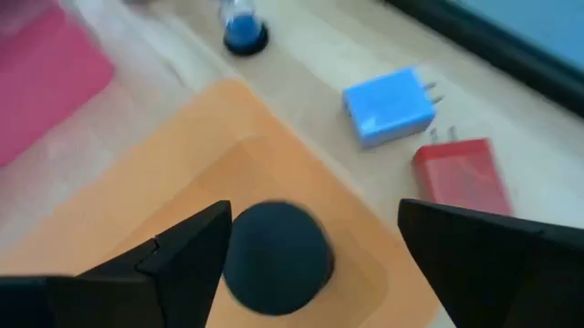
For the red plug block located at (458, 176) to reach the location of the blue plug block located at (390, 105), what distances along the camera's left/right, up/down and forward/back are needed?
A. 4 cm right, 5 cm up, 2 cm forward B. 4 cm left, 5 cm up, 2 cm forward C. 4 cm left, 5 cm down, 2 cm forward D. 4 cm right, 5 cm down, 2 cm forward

B

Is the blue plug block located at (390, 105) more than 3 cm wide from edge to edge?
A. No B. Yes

B

